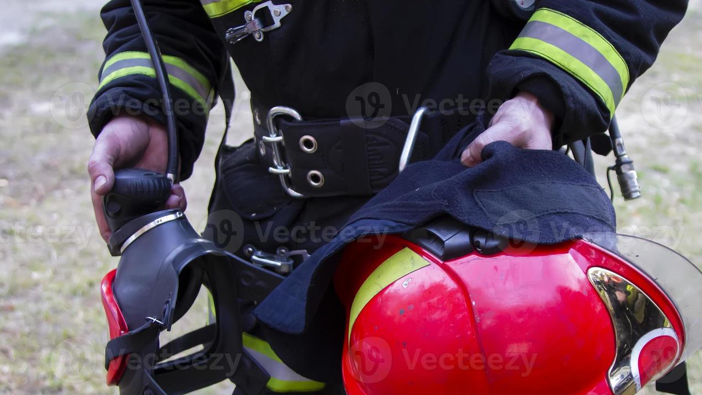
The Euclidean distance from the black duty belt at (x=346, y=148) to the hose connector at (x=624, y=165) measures 30.0 cm.
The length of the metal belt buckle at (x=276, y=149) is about 9.5 cm.
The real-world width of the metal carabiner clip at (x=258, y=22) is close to 3.0 cm.
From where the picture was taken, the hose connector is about 125.1 cm away.
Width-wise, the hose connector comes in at 2.6 cm.
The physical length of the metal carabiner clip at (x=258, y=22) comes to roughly 7.3 cm.
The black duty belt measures 7.7 cm across.
